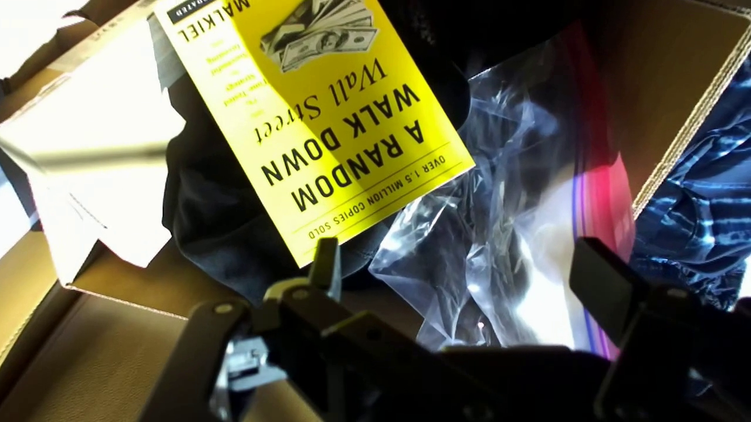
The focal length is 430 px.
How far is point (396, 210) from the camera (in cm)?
29.3
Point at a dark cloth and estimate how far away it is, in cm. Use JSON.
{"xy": [692, 247], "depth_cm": 56.1}
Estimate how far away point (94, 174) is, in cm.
31.3
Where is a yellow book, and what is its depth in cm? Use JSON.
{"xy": [337, 129], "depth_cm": 29.5}
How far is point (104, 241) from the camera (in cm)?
34.1
